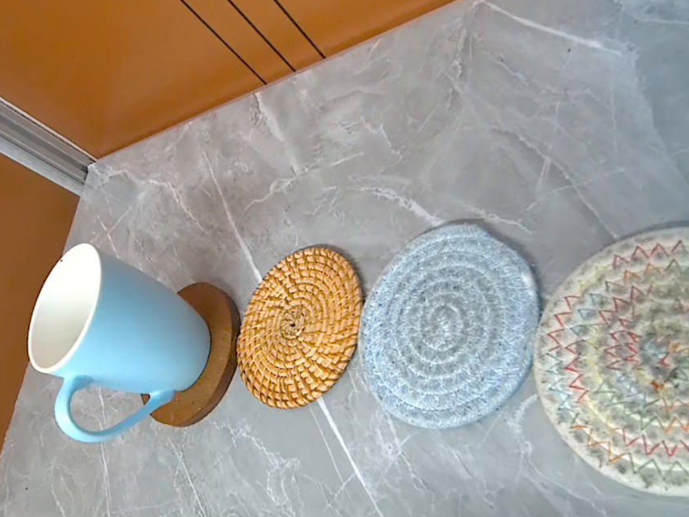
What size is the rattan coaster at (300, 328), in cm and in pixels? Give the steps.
Real size ≈ 10.7 cm
Edges: (275, 407), (328, 247)
Size in the image = √((328 - 275)² + (407 - 247)²) = 169 px
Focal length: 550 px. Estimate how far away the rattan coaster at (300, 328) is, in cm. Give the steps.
Depth = focal length · real size / size in the image = 550 · 10.7 / 169 = 34.8 cm
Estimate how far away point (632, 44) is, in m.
0.286
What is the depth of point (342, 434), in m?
0.324
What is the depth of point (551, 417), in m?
0.246
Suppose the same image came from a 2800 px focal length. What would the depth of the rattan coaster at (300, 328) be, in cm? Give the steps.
Depth = focal length · real size / size in the image = 2800 · 10.7 / 169 = 177.3 cm
